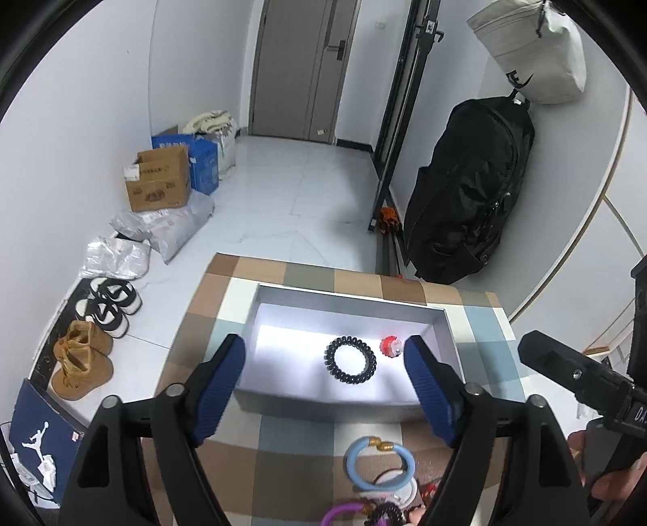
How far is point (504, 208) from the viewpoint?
1.237 ft

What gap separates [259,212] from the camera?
1156 millimetres

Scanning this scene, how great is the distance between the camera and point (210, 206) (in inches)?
40.87

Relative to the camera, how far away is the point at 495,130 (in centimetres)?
31.0

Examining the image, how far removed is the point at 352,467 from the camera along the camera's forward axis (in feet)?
0.507

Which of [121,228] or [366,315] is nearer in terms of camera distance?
[366,315]

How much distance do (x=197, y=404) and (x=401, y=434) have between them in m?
0.197

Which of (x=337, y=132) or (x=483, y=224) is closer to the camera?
(x=483, y=224)

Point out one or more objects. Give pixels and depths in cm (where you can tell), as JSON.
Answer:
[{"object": "black spiral bracelet", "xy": [330, 360]}, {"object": "checked tablecloth", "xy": [283, 441], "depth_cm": 17.2}, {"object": "grey open box", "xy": [348, 399]}, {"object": "black backpack", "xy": [465, 194], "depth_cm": 40.0}, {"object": "light blue bangle", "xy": [351, 461]}]

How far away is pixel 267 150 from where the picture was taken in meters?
1.835

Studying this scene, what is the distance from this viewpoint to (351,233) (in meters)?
1.143

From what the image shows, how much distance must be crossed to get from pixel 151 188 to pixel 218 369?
3.320 ft

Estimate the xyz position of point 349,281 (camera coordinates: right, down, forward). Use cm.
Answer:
(3.5, 0.7, 32.0)

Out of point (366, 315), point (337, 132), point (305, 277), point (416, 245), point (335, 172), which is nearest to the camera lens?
point (366, 315)

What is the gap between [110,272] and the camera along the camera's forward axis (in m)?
0.658

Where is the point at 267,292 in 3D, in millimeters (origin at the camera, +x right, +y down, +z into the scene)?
(-48, 15, 215)

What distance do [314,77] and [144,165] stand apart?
5.879ft

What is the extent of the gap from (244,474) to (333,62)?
2506 millimetres
